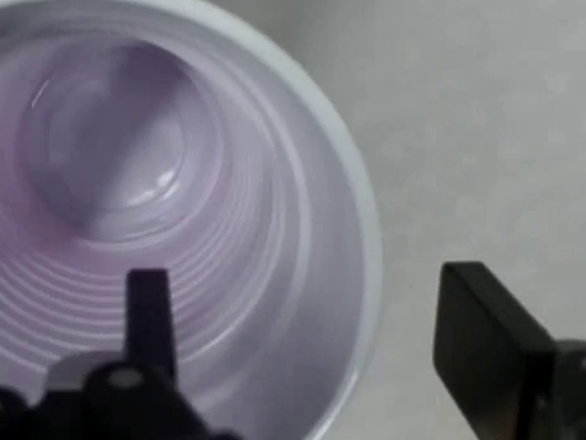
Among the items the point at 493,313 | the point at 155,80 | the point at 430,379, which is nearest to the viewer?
the point at 493,313

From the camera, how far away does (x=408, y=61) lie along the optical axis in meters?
0.257

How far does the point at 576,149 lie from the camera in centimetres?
27.0

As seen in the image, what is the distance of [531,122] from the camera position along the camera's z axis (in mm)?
267

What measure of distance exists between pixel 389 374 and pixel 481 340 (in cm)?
13.0

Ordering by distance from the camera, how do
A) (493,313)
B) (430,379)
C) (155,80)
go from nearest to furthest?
(493,313)
(155,80)
(430,379)

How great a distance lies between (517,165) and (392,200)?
0.115 feet

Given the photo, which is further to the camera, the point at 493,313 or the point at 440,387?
the point at 440,387

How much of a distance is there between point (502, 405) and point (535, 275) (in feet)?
0.456

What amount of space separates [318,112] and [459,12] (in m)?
0.132

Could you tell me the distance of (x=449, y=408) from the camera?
0.939ft

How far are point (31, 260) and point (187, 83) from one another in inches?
2.50

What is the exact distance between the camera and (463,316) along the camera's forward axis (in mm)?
161

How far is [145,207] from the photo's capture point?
0.256m

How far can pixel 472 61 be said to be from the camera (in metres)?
0.260

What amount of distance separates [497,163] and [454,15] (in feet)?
0.139

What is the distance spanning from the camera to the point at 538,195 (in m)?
0.272

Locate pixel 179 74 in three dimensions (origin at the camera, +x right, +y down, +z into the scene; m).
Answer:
(-0.030, -0.039, 0.246)

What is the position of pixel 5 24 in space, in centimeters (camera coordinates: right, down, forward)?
(-4.7, -3.2, 14.8)

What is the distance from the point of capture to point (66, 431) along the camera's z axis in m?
0.119

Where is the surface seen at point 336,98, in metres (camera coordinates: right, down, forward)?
(0.011, -0.033, 0.257)

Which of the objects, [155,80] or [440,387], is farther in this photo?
[440,387]
